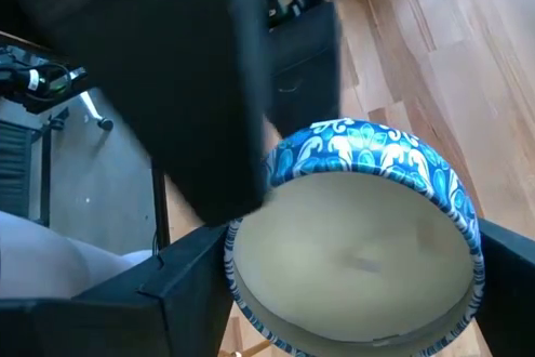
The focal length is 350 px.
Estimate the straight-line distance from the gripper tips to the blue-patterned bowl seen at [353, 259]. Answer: 1.7 cm
